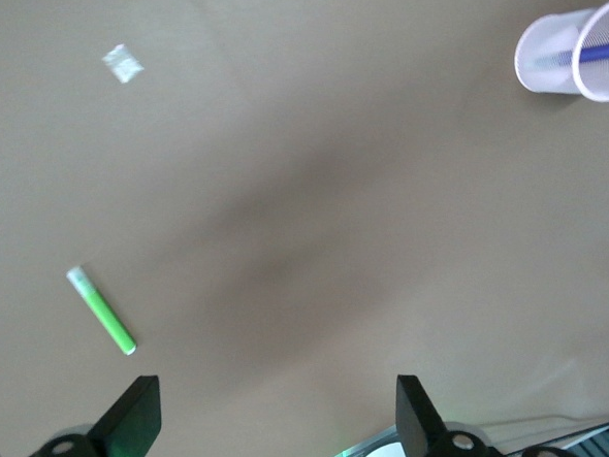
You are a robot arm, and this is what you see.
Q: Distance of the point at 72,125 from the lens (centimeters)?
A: 41.9 centimeters, roughly.
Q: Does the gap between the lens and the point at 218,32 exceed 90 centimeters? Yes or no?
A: no
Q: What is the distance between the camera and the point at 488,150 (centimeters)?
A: Looks like 49.8 centimeters.
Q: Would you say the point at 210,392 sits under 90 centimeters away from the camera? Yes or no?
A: yes
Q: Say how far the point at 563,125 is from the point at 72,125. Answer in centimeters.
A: Around 57.6 centimeters, point to point.
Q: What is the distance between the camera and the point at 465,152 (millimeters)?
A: About 495 millimeters.
